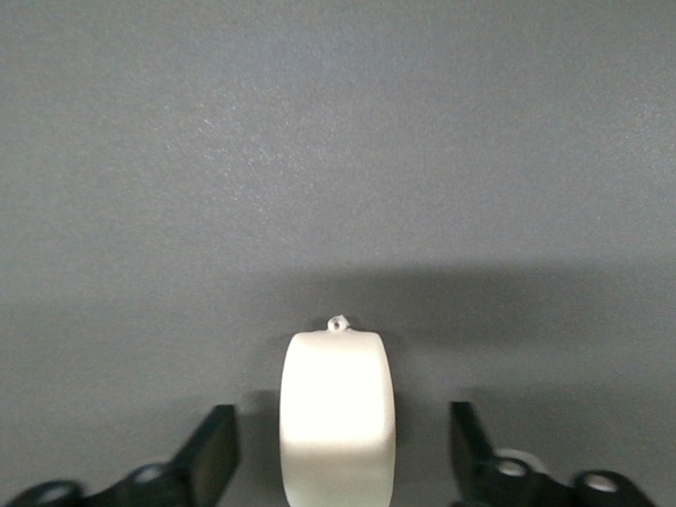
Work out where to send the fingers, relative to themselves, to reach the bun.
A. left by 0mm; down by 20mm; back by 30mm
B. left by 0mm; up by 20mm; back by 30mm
B
